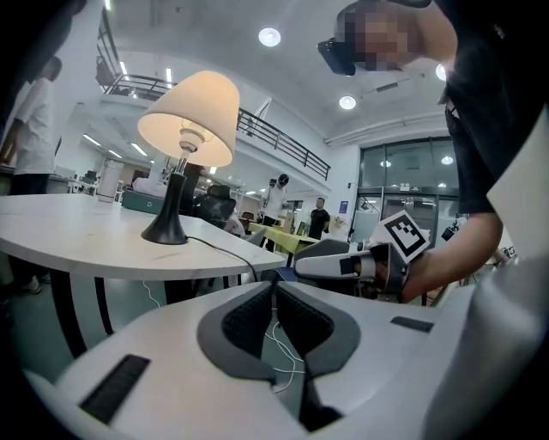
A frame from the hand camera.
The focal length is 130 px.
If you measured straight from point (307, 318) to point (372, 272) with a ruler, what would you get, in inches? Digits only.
5.1

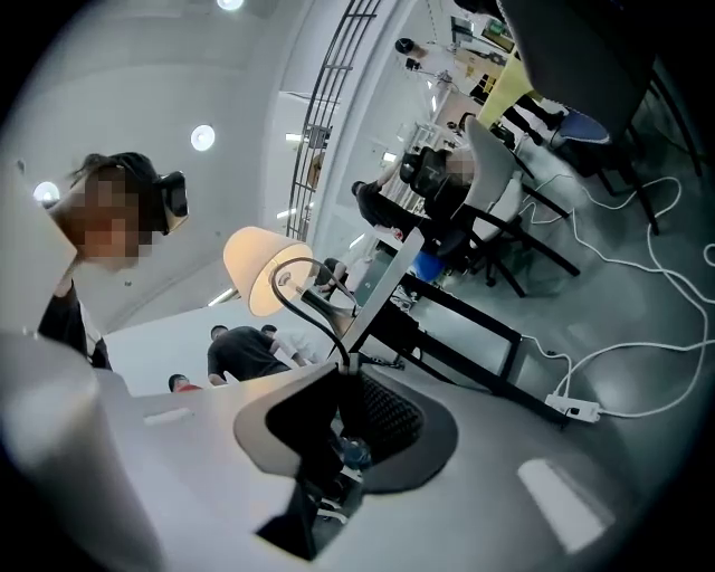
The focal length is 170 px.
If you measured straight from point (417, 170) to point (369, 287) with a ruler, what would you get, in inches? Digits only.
51.9

